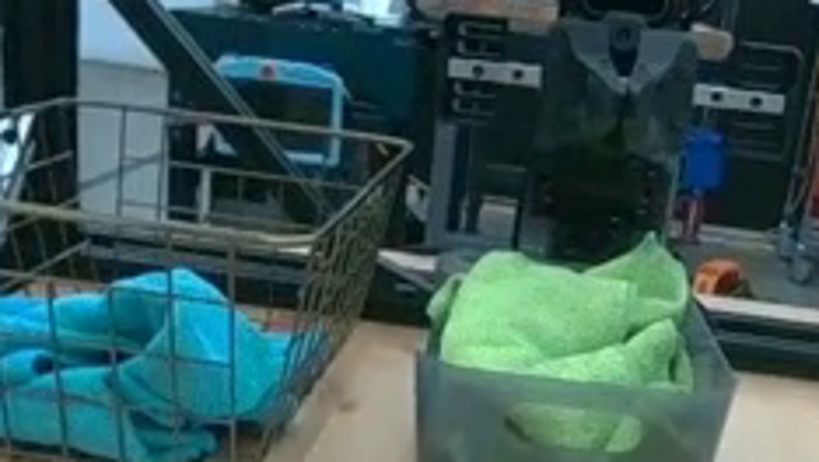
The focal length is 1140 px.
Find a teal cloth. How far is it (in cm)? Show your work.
Position in the image: (103, 376)
Edge pixels: (94, 457), (130, 282)
Apparent size = √((130 − 94)² + (457 − 282)²) = 179 px
Real size ≈ 8.0 cm
Distance from the camera = focal length × real size / apparent size = 1140 × 8.0 / 179 = 50.9 cm
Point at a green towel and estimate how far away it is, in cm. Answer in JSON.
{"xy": [551, 323], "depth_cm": 53.2}
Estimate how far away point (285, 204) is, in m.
0.76
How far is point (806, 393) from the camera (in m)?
0.73
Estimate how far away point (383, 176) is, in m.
0.64
